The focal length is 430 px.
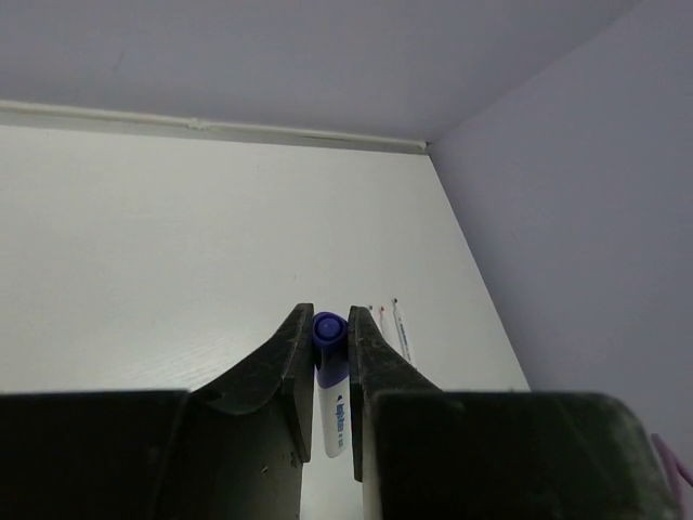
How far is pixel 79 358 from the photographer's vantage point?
34.6 cm

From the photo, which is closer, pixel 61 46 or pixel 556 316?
pixel 61 46

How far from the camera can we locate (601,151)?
71.7cm

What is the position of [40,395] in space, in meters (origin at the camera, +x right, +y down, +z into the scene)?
(-0.025, 0.010, 0.034)

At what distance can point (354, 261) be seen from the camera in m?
0.612

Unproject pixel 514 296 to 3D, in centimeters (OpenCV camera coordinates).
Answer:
(33.4, 6.1, 85.5)

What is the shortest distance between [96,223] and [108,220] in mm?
12

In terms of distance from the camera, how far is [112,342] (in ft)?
1.202

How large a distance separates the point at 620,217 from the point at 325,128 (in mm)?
520

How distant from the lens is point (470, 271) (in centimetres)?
82.1

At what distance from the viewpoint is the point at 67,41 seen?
351 mm

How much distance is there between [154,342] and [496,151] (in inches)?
28.05

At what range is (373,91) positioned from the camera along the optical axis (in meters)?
0.617

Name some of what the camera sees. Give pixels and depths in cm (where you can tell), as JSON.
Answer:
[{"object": "white-barrelled marker pen", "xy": [332, 417]}, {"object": "purple cap", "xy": [329, 327], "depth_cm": 13.0}]

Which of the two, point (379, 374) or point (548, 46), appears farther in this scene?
point (548, 46)

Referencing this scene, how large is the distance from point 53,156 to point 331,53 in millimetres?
312

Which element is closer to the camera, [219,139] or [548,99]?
[219,139]

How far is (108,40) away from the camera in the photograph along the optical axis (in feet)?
1.195
